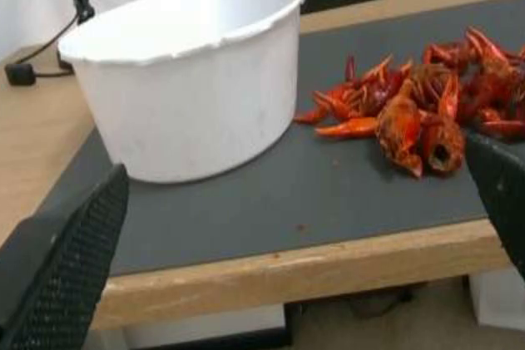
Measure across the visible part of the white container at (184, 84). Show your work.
Physical span ≈ 17.8 cm
Edge pixels: (91, 111), (297, 52)
Apparent span = √((297 - 91)² + (111 - 52)²) = 214 px
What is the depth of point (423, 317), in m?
1.18
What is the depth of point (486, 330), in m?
1.13
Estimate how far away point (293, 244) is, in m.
0.27
